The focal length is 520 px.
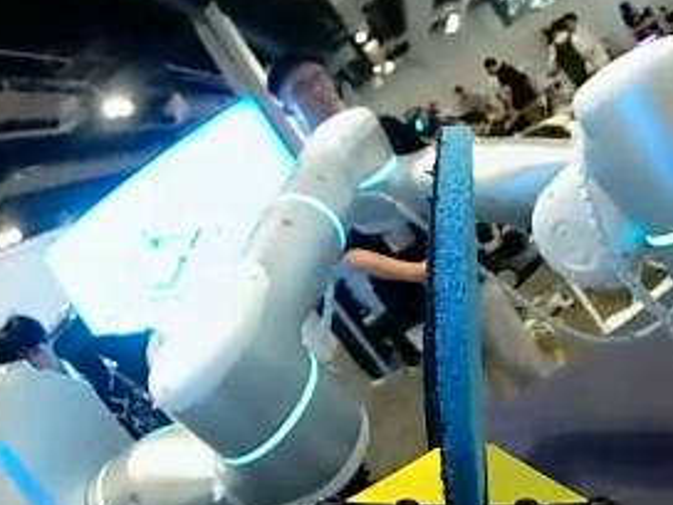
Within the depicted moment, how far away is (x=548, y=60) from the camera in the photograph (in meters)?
6.253

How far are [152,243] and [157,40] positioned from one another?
4.871 m

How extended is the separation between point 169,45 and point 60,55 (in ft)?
4.827

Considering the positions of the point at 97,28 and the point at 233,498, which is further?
the point at 97,28

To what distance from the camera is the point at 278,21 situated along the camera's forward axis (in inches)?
268.82

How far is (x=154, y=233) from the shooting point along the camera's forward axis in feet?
6.282

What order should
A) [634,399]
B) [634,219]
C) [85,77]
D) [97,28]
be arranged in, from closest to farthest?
[634,219] < [634,399] < [97,28] < [85,77]

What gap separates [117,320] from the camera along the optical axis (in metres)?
1.868

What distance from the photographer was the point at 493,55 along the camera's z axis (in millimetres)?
6618

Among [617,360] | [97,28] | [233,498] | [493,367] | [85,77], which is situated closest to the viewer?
[233,498]

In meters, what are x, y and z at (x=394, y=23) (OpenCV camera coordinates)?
(0.701, -3.282, 6.961)

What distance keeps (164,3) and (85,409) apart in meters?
5.858

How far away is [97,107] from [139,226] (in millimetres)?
4963

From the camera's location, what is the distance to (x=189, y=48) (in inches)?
243.55

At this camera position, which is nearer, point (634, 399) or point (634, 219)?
point (634, 219)

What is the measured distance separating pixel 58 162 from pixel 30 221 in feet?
2.541

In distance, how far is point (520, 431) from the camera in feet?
2.992

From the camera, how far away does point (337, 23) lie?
703.6cm

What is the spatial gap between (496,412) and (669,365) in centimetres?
39.2

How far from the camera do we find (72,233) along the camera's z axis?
1.839m

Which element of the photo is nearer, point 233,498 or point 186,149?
point 233,498

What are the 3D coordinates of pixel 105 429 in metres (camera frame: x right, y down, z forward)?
(-0.284, 0.200, 0.549)

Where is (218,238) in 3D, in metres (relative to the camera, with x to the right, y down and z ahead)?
(-0.454, -0.051, 1.966)
